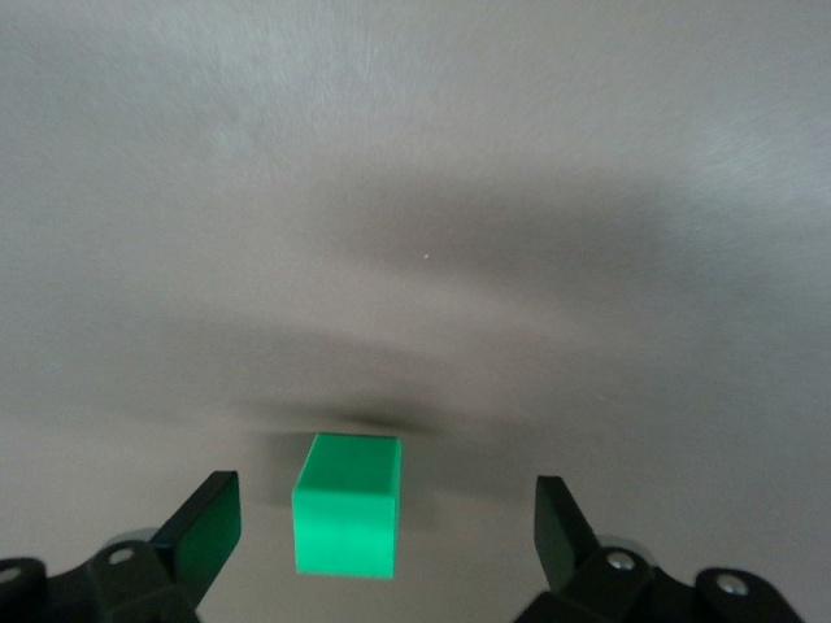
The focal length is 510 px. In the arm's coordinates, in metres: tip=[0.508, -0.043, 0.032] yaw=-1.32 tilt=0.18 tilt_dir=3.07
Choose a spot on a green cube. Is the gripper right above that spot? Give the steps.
Green cube: at (346, 522)
Going straight down, the gripper lands at: (388, 506)
Offset right in the picture ~ -0.014 m
Offset up in the picture ~ -0.007 m
Picture right, in the arm's axes = (cos(yaw), sin(yaw)) = (cos(-1.32), sin(-1.32)) = (0.248, -0.969)
Picture up, in the arm's axes = (-sin(yaw), cos(yaw)) = (0.969, 0.248)
Move = offset right * picture right + offset up * picture up = -0.014 * (0.248, -0.969) + (-0.007) * (0.969, 0.248) = (-0.010, 0.012) m
Goal = tip + move = (0.508, -0.043) + (-0.010, 0.012) = (0.498, -0.031) m
Length of the move = sqrt((-0.010)**2 + 0.012**2) = 0.016 m
Lined up (within 0.02 m)? 0.016 < 0.02, so yes
